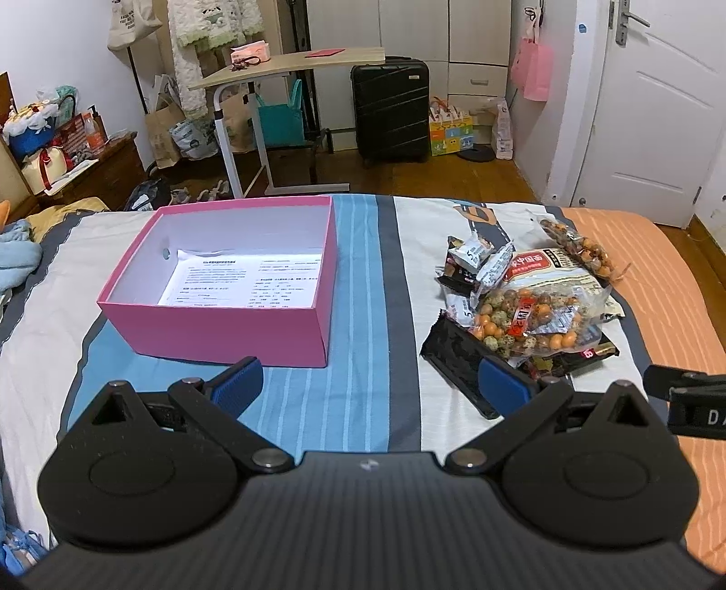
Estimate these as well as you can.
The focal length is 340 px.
Query: Where in the image do you see a rolling desk, and how far from the camera (in centimetres)?
Result: 291,68, 80.0cm
Query: Between the striped sheet at 368,282 and point 358,313, what's the distance? Reply in plain English.
Result: The vector from the striped sheet at 368,282 to point 358,313 has a length of 5.8cm.
Query: Let me check the distance from point 499,82 to the pink open box at 223,282. Reply in plain English.
Result: The pink open box at 223,282 lies at a distance from point 499,82 of about 176.3cm.
